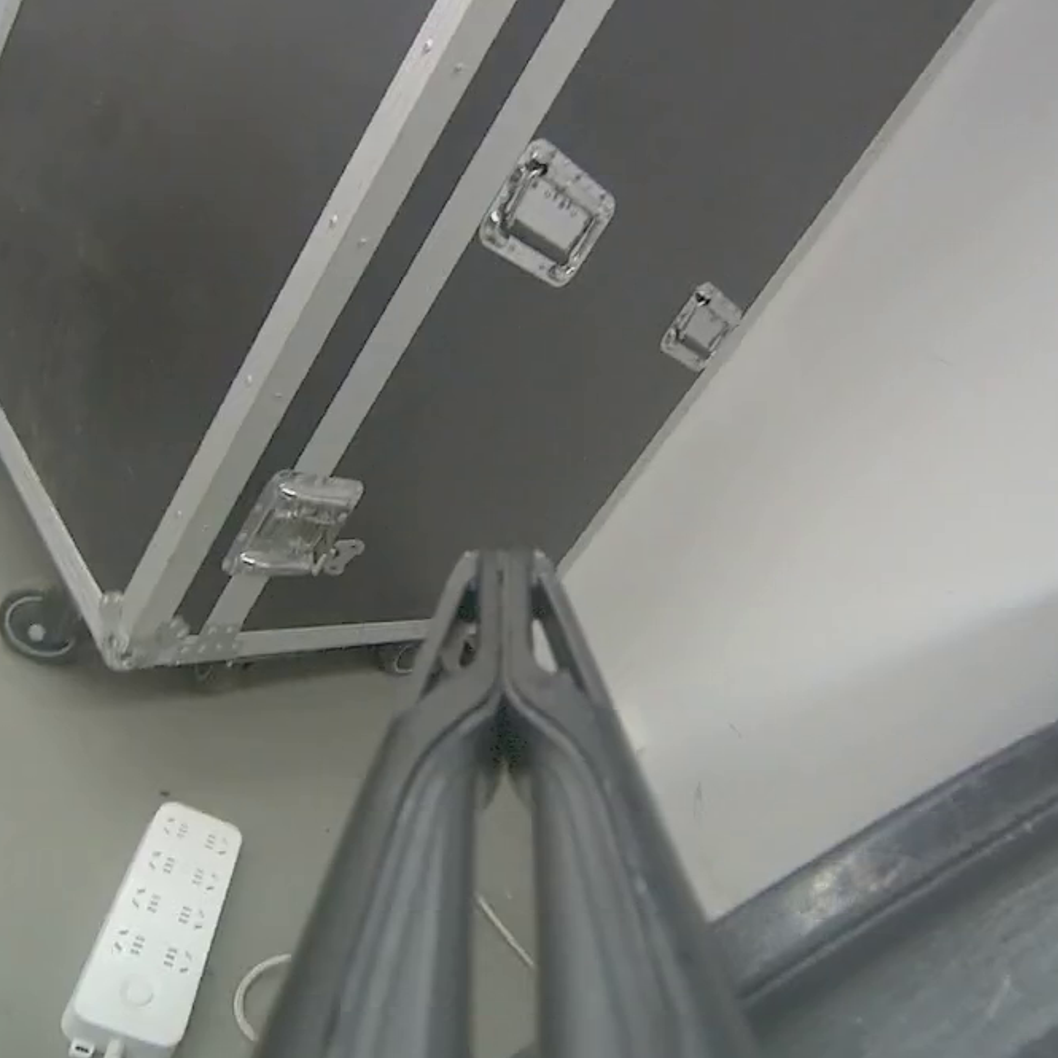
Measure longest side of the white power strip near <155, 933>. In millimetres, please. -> 233 millimetres
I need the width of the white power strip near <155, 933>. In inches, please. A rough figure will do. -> 4 inches
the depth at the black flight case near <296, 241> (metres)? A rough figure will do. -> 0.64 metres
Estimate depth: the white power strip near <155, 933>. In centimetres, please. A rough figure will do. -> 69 centimetres
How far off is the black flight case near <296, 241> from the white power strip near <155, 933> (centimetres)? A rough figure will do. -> 62 centimetres
